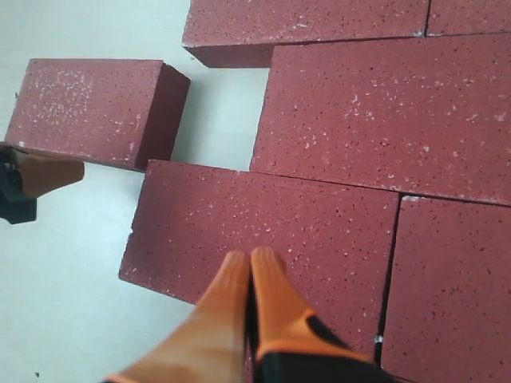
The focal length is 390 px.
<question>State the lateral offset of the brick at pixel (x=108, y=112) with respect to the gripper tips.</question>
<answer>Left: 15.9 centimeters</answer>
<question>How much farther forward along the gripper's axis is the brick at pixel (x=108, y=112) than the fingertips?</question>
<answer>34.1 centimeters</answer>
